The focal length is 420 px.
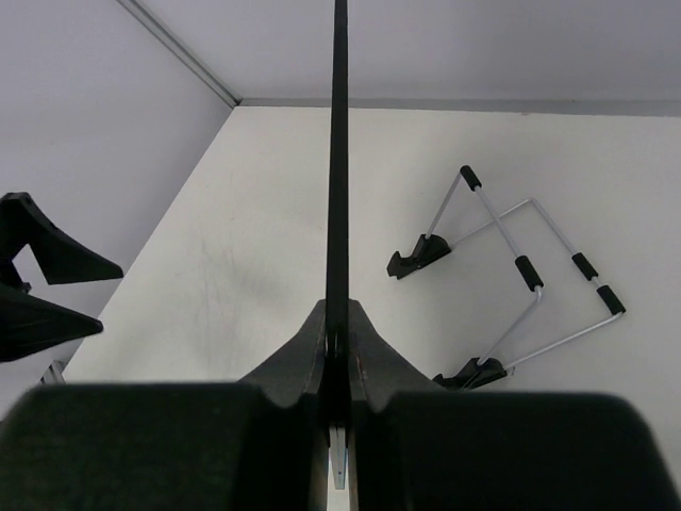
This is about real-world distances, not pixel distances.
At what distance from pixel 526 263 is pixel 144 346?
2.176ft

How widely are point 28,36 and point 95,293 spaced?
50.5 centimetres

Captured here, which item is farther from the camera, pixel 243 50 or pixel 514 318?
pixel 243 50

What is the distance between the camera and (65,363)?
89.1cm

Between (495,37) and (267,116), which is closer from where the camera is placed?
(495,37)

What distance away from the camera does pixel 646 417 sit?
30.8cm

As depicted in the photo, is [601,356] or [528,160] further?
[528,160]

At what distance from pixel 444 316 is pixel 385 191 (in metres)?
0.209

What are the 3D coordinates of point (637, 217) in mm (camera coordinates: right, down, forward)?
(269, -39, 373)

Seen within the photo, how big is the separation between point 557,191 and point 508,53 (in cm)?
16.8

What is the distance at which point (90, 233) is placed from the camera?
2.894 feet

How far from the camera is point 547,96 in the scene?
48.9 cm

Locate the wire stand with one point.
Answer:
[531, 274]

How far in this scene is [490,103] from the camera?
538 mm

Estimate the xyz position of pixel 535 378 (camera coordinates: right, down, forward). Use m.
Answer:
(0.170, 0.103, 0.362)

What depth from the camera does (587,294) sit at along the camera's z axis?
14.49 inches

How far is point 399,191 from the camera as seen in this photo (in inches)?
21.85

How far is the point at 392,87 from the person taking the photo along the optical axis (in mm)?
630
